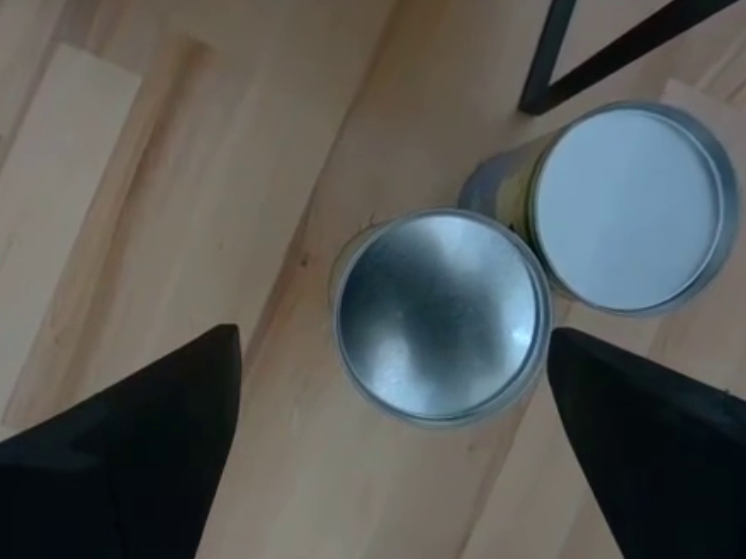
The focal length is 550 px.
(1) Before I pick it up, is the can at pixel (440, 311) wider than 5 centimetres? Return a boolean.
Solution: True
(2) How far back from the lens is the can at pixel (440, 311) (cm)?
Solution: 17.3 centimetres
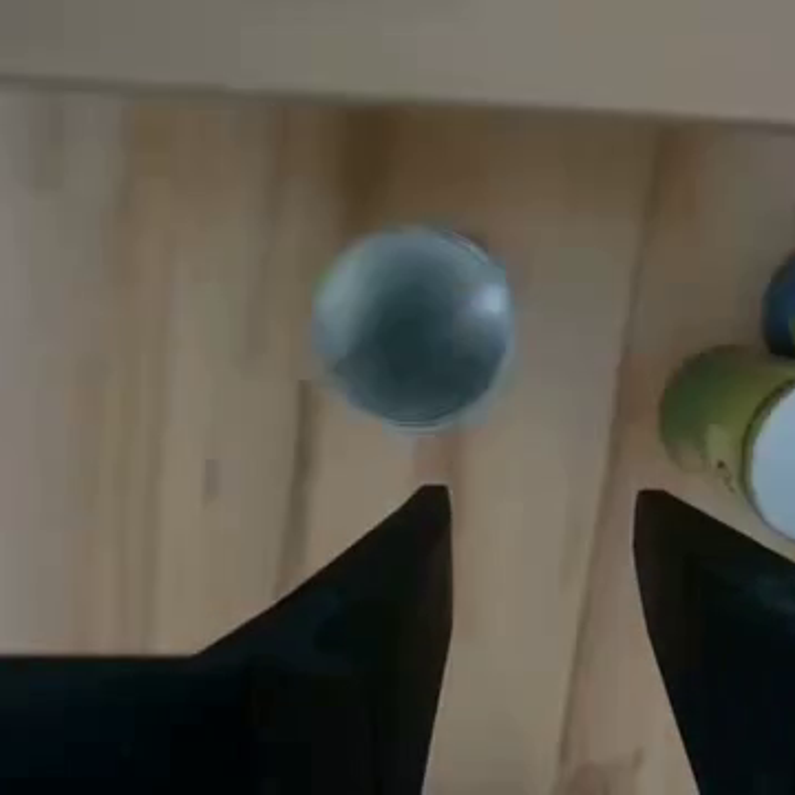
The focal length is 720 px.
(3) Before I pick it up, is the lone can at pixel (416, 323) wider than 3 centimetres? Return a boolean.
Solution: True
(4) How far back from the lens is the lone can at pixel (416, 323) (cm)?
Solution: 23.6 centimetres
